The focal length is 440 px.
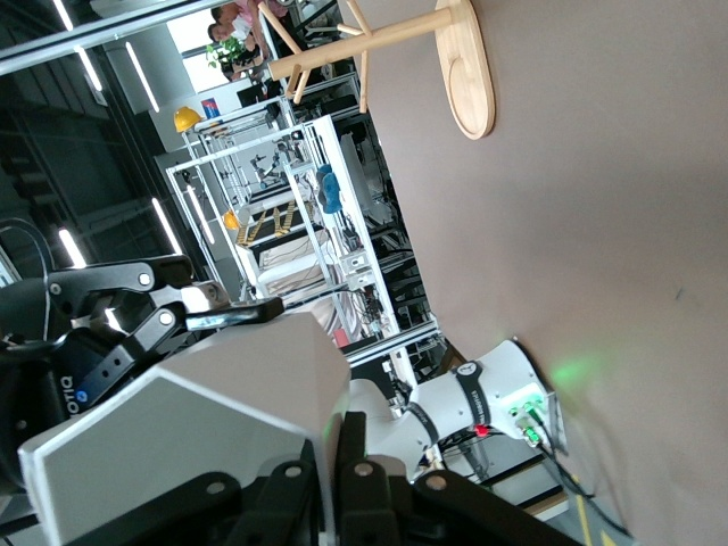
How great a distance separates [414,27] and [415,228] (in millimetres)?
803

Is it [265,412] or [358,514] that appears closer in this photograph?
[358,514]

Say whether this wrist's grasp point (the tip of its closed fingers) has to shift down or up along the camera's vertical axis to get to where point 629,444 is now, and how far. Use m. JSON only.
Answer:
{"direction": "down", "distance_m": 0.193}

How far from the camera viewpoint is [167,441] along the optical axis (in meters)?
0.15

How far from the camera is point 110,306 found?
23.0 cm

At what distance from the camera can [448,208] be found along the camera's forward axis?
1.05 m

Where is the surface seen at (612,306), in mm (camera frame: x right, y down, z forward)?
(318, 41, 566)

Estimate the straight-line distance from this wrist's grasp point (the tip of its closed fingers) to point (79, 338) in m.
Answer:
0.15

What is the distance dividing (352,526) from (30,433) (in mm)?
211

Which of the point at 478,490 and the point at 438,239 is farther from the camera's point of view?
the point at 438,239

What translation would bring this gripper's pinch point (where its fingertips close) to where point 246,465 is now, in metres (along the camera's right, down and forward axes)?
(-0.038, 0.018, 0.013)

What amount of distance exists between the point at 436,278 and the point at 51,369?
1.24 metres

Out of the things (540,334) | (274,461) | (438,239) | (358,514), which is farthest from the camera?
(438,239)

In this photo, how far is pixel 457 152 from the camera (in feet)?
2.85

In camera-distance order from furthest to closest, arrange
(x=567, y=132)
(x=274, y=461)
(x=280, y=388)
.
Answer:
(x=567, y=132), (x=274, y=461), (x=280, y=388)

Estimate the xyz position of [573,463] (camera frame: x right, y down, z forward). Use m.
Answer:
(0.418, 0.381, 0.882)

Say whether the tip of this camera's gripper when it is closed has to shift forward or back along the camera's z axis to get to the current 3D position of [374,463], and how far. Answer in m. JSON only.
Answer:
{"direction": "back", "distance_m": 0.044}

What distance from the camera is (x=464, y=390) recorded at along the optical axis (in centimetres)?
86.7

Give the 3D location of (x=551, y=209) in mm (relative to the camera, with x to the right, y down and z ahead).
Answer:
(262, -92, 623)

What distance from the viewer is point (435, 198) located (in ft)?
3.66

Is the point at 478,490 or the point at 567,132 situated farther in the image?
the point at 567,132

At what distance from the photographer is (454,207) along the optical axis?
1.00m

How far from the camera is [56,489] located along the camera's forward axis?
0.13 meters

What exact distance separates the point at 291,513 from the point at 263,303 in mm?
118

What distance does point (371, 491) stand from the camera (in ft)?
0.35

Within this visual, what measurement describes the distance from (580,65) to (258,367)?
0.48 m
